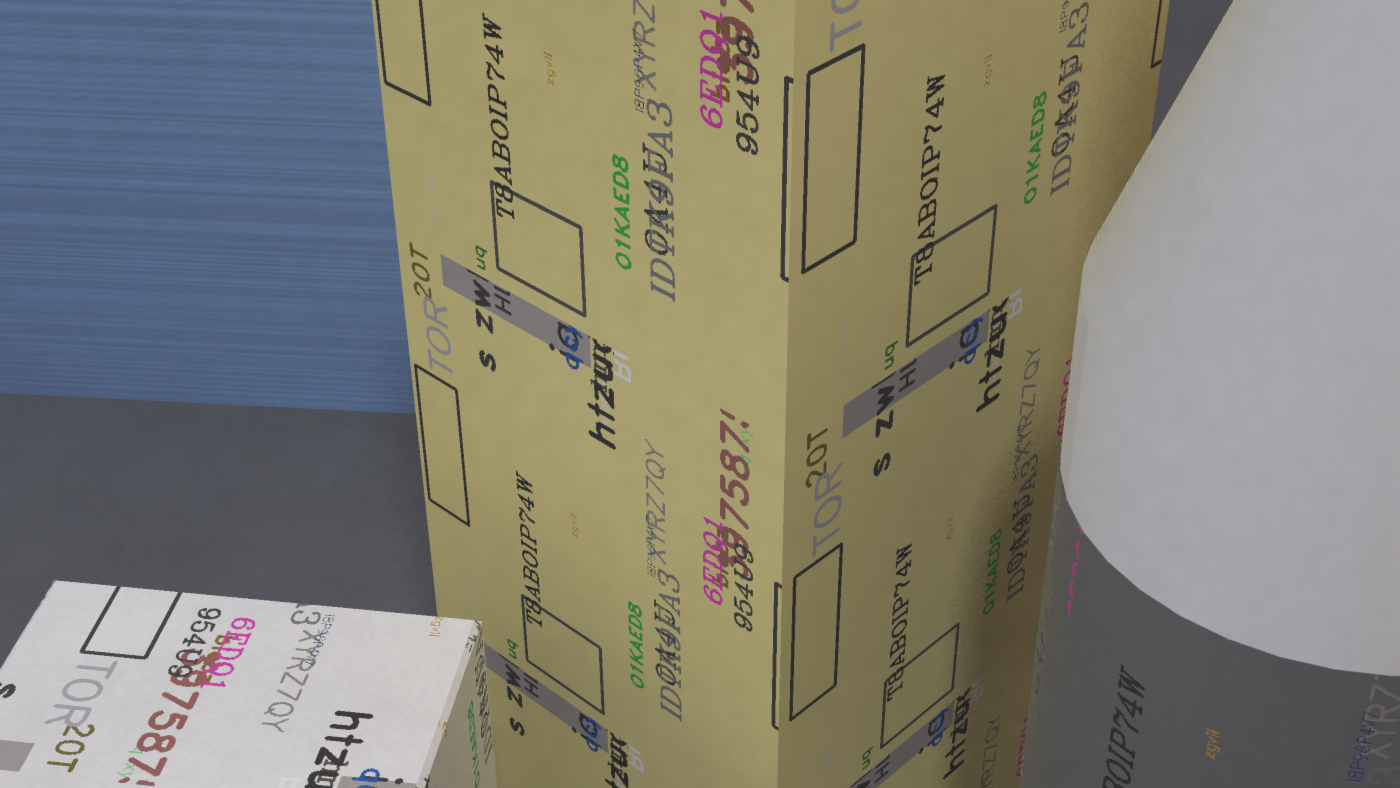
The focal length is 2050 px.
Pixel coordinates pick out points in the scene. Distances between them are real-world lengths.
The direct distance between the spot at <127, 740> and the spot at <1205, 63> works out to 14.9 cm.
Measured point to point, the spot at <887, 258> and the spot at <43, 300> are 24.5 cm apart.
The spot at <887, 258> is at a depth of 23.1 cm.
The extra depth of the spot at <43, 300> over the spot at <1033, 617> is 12.0 cm.
